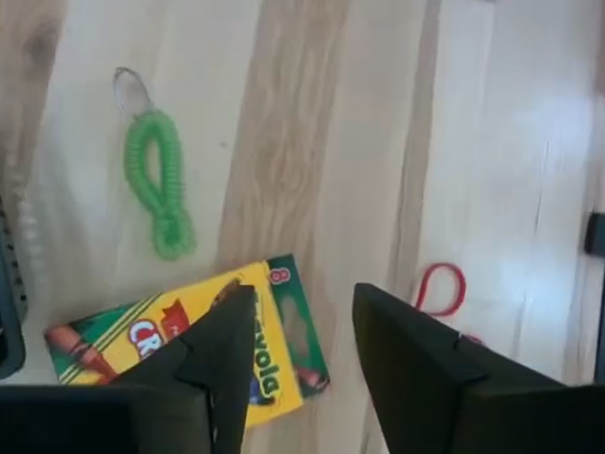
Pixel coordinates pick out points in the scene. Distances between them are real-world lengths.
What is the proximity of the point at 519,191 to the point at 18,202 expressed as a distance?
0.860 ft

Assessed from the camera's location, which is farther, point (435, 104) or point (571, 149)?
point (571, 149)

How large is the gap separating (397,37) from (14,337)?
0.226 m

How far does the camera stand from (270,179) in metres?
0.203

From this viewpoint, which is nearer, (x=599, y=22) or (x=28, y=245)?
(x=28, y=245)

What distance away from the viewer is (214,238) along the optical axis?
7.64 inches

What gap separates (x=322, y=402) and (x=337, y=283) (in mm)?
60

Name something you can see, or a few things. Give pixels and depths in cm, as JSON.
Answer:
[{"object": "crayon packet", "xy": [201, 300], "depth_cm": 18.0}]

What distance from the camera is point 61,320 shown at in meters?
0.172

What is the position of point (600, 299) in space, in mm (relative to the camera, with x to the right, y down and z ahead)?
(180, 44, 258)

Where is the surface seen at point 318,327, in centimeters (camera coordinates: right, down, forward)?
(0.8, 5.1, 20.7)

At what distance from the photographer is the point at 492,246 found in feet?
0.781

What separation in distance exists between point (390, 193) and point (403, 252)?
0.032m

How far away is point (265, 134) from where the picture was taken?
0.669ft

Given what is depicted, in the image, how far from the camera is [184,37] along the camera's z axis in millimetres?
195

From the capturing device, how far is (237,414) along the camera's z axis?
78 millimetres

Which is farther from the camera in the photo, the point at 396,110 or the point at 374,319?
the point at 396,110

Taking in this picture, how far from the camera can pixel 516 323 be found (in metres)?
0.240
